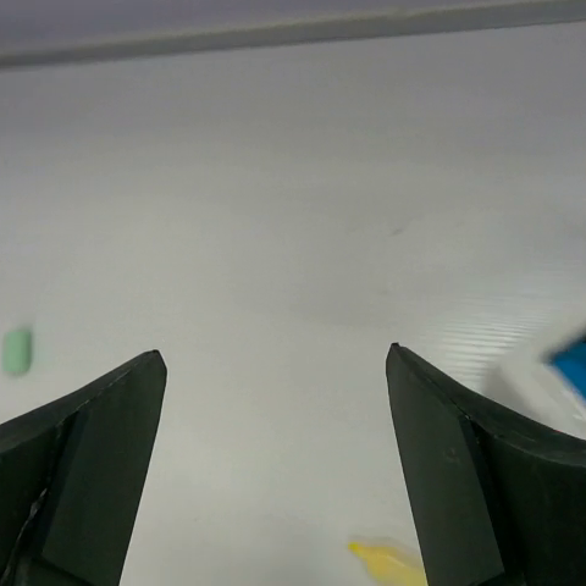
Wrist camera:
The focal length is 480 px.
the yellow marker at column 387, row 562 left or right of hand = Right.
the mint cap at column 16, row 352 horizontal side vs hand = Left.
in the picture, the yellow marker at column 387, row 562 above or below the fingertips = Below.
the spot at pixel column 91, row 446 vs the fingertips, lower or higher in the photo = Lower.
